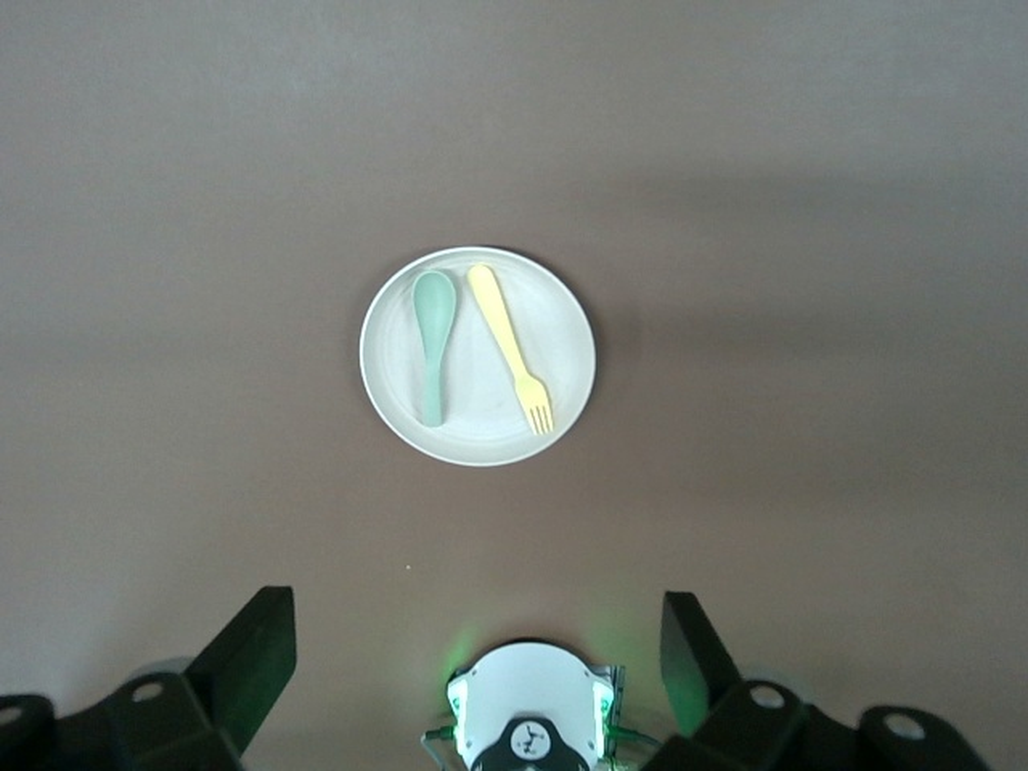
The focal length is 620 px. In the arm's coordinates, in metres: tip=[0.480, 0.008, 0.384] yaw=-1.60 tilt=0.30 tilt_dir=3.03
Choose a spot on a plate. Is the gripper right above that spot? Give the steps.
Plate: at (479, 426)
Going straight down, the gripper lands at: (516, 293)
Offset right in the picture ≈ -0.036 m
Offset up in the picture ≈ -0.126 m
Picture right, in the arm's axes = (cos(yaw), sin(yaw)) = (cos(-1.60), sin(-1.60)) = (-0.029, -1.000)
Picture up, in the arm's axes = (-sin(yaw), cos(yaw)) = (1.000, -0.029)
Move = offset right × picture right + offset up × picture up = -0.036 × (-0.029, -1.000) + (-0.126) × (1.000, -0.029) = (-0.125, 0.040) m
Target = tip + move = (0.480, 0.008) + (-0.125, 0.040) = (0.355, 0.048) m
Length of the move = √((-0.125)² + 0.040²) = 0.131 m
Lined up (within 0.02 m)? 0.131 ≥ 0.02, so no
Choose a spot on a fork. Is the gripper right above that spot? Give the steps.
Fork: at (513, 346)
Going straight down, the gripper lands at: (516, 293)
Offset right in the picture ≈ -0.003 m
Offset up in the picture ≈ -0.045 m
Picture right, in the arm's axes = (cos(yaw), sin(yaw)) = (cos(-1.60), sin(-1.60)) = (-0.029, -1.000)
Picture up, in the arm's axes = (-sin(yaw), cos(yaw)) = (1.000, -0.029)
Move = offset right × picture right + offset up × picture up = -0.003 × (-0.029, -1.000) + (-0.045) × (1.000, -0.029) = (-0.045, 0.004) m
Target = tip + move = (0.480, 0.008) + (-0.045, 0.004) = (0.435, 0.012) m
Length of the move = √((-0.045)² + 0.004²) = 0.045 m
Lined up (within 0.02 m)? 0.045 ≥ 0.02, so no
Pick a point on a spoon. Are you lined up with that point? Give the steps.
Spoon: at (432, 344)
Going straight down, the gripper lands at: (516, 293)
Offset right in the picture ≈ -0.072 m
Offset up in the picture ≈ -0.042 m
Picture right, in the arm's axes = (cos(yaw), sin(yaw)) = (cos(-1.60), sin(-1.60)) = (-0.029, -1.000)
Picture up, in the arm's axes = (-sin(yaw), cos(yaw)) = (1.000, -0.029)
Move = offset right × picture right + offset up × picture up = -0.072 × (-0.029, -1.000) + (-0.042) × (1.000, -0.029) = (-0.040, 0.073) m
Target = tip + move = (0.480, 0.008) + (-0.040, 0.073) = (0.440, 0.081) m
Length of the move = √((-0.040)² + 0.073²) = 0.083 m
Lined up (within 0.02 m)? 0.083 ≥ 0.02, so no
